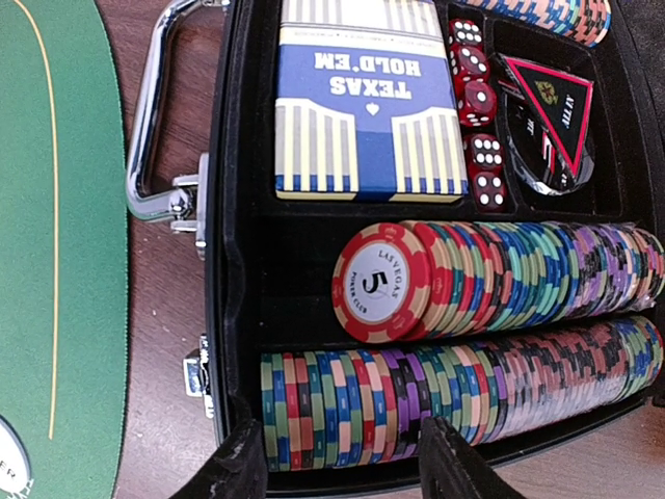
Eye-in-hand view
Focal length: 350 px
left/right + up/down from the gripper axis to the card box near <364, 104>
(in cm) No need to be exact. right 1 centimetre, up 9 centimetres
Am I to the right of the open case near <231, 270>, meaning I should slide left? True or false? true
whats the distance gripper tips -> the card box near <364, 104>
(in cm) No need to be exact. around 10 centimetres
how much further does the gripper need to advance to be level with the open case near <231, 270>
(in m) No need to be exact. around 0.02 metres
